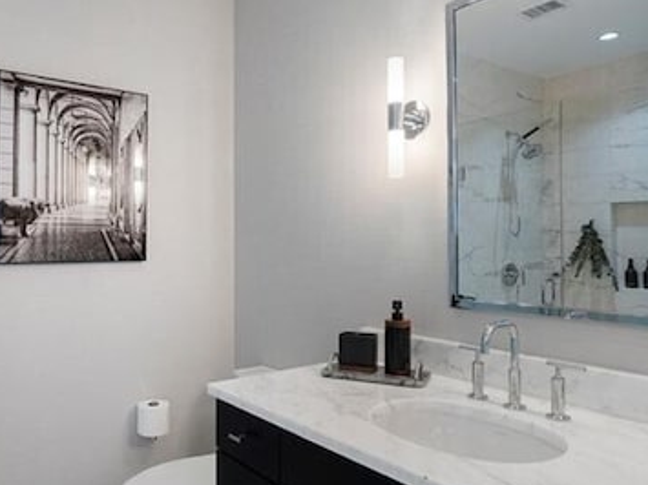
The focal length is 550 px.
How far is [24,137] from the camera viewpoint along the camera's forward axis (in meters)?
1.95

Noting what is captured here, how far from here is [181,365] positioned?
2403 mm

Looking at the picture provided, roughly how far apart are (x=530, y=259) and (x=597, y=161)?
30cm

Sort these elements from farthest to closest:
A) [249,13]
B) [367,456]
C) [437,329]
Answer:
1. [249,13]
2. [437,329]
3. [367,456]

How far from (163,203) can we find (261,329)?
700 millimetres

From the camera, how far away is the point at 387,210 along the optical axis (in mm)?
1880

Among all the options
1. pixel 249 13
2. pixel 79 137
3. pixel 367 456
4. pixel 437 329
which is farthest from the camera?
pixel 249 13

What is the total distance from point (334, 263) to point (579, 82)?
99 centimetres

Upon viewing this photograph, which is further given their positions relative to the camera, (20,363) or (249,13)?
(249,13)

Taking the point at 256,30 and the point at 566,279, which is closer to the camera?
the point at 566,279

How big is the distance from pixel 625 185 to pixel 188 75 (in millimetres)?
1805

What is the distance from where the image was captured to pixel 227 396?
57.8 inches

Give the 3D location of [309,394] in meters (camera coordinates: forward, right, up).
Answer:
(1.47, -0.04, -0.40)

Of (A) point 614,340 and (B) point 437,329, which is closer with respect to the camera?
(A) point 614,340

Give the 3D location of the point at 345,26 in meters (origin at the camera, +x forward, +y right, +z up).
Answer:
(2.03, 0.07, 0.79)

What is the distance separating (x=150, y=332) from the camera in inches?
90.9

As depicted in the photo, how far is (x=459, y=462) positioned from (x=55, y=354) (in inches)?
64.4

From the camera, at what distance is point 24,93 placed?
194cm

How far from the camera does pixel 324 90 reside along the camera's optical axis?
83.2 inches

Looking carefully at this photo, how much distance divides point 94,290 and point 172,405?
0.63 meters

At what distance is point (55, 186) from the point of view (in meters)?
2.02

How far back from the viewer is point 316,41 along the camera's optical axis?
84.5 inches

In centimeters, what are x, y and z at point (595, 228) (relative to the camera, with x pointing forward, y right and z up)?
(140, 64, 3)
